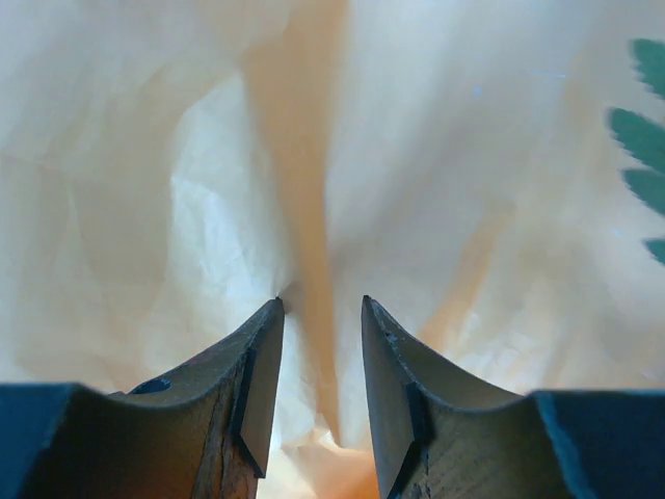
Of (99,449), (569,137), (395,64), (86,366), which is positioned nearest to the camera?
(99,449)

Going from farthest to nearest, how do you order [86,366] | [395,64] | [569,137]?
[86,366] > [395,64] > [569,137]

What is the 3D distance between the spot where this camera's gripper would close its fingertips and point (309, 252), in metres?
0.036

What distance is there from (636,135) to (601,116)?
12 millimetres

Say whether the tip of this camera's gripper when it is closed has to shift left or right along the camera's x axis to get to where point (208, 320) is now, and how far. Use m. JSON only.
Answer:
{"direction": "left", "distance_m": 0.052}

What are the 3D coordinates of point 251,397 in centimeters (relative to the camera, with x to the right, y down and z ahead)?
(-1.7, 3.0, 8.4)

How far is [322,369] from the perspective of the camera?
19.0 centimetres

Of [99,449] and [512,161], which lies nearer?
[99,449]

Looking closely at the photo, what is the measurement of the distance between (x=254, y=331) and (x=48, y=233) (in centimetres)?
12.7

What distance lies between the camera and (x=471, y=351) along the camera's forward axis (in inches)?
7.06

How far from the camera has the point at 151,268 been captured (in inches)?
7.17

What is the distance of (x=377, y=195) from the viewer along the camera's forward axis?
0.174 metres

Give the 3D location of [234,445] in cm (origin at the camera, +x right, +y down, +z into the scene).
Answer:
(-1.7, 3.4, 7.1)

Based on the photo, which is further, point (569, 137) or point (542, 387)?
point (542, 387)

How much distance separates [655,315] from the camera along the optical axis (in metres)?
0.130

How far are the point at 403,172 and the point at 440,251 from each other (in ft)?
0.122

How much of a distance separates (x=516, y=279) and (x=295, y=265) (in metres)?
0.092

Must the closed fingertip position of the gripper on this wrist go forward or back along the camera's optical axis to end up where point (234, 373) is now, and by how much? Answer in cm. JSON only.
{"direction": "back", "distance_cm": 6.8}

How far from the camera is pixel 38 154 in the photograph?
16.7 cm

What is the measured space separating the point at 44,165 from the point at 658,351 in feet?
0.790

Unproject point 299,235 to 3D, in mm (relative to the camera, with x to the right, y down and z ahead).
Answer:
(-14, -7, 175)

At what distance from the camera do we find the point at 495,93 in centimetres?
15.1

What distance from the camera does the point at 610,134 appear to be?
0.129 metres

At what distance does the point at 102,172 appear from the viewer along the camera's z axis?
173mm

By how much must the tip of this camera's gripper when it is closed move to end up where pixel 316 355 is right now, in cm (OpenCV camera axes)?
(-0.4, 2.7, 3.9)

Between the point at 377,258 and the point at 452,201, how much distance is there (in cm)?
4.0

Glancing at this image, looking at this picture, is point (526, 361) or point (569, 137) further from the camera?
point (526, 361)
